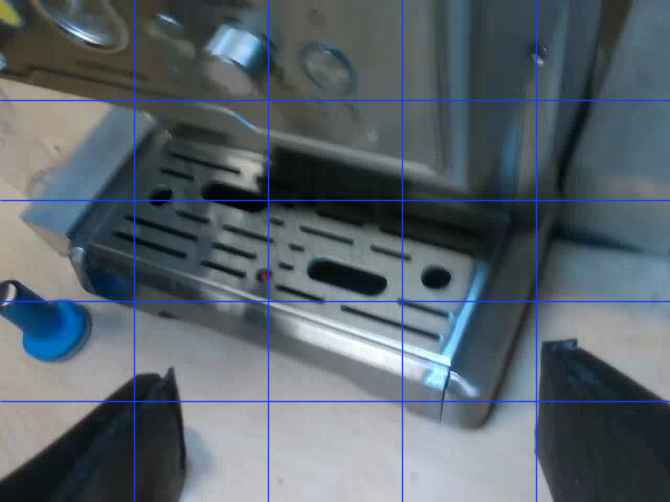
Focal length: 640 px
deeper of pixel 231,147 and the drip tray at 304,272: Pixel 231,147.
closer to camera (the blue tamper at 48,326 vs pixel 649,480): Pixel 649,480.
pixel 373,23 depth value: 19.3 cm.
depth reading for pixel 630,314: 42.7 cm.
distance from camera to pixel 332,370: 41.9 cm.
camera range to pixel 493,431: 40.5 cm.
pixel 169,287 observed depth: 44.3 cm.
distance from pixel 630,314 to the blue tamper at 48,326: 41.1 cm.
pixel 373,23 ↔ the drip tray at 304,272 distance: 24.9 cm.
